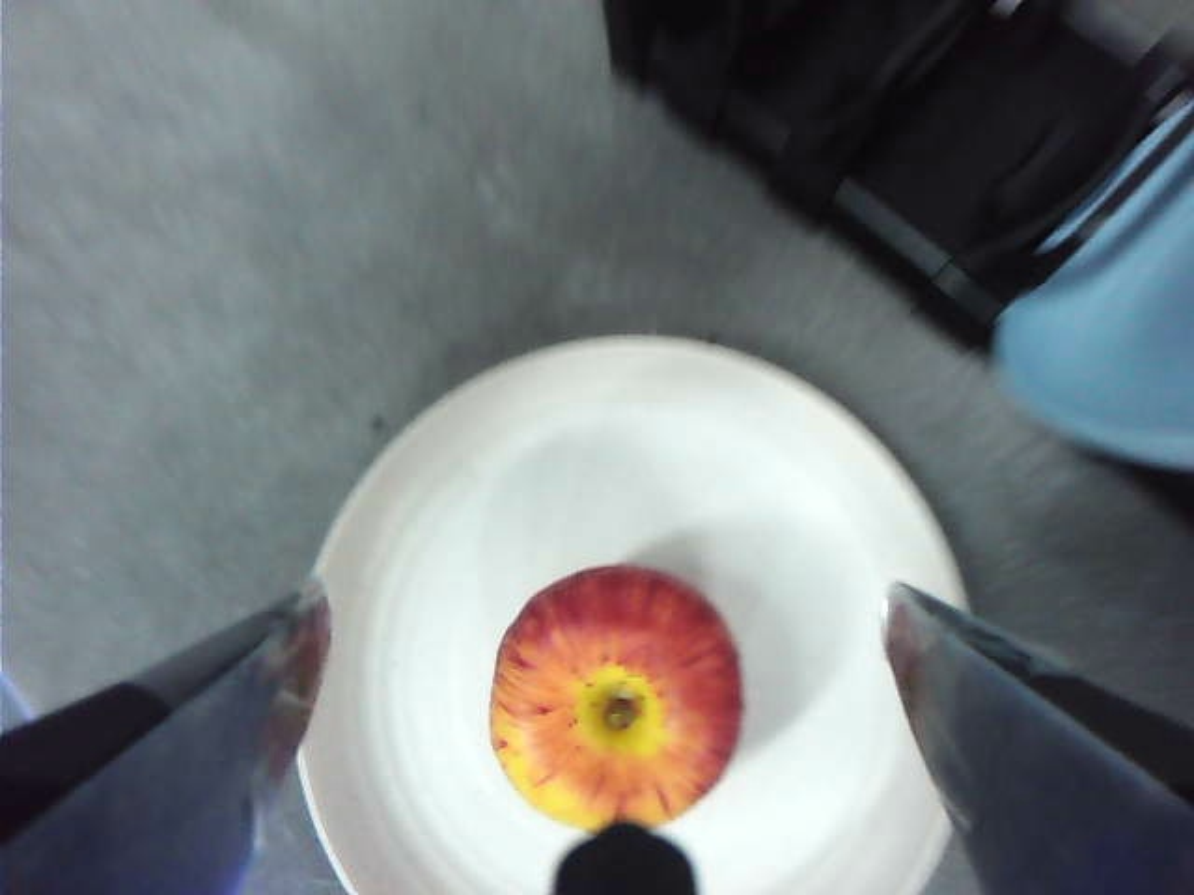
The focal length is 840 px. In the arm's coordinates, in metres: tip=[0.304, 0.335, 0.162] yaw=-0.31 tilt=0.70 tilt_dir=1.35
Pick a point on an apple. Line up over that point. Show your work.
Apple: at (616, 696)
Going straight down, the gripper lands at: (630, 648)
Offset right in the picture ~ -0.004 m
Offset up in the picture ~ -0.011 m
Picture right, in the arm's axes = (cos(yaw), sin(yaw)) = (cos(-0.31), sin(-0.31)) = (0.952, -0.305)
Picture up, in the arm's axes = (-sin(yaw), cos(yaw)) = (0.305, 0.952)
Move = offset right * picture right + offset up * picture up = -0.004 * (0.952, -0.305) + (-0.011) * (0.305, 0.952) = (-0.007, -0.009) m
Goal = tip + move = (0.304, 0.335) + (-0.007, -0.009) = (0.297, 0.326) m
Distance to move = sqrt((-0.007)**2 + (-0.009)**2) = 0.011 m
Lined up before moving (within 0.02 m)? 0.011 < 0.02, so yes
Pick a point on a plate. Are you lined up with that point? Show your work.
Plate: at (635, 485)
Going straight down, the gripper lands at: (630, 648)
Offset right in the picture ~ -0.001 m
Offset up in the picture ~ 0.059 m
Picture right, in the arm's axes = (cos(yaw), sin(yaw)) = (cos(-0.31), sin(-0.31)) = (0.952, -0.305)
Picture up, in the arm's axes = (-sin(yaw), cos(yaw)) = (0.305, 0.952)
Move = offset right * picture right + offset up * picture up = -0.001 * (0.952, -0.305) + 0.059 * (0.305, 0.952) = (0.017, 0.056) m
Goal = tip + move = (0.304, 0.335) + (0.017, 0.056) = (0.321, 0.391) m
Distance to move = sqrt(0.017**2 + 0.056**2) = 0.059 m
Lined up (within 0.02 m)? 0.059 >= 0.02, so no
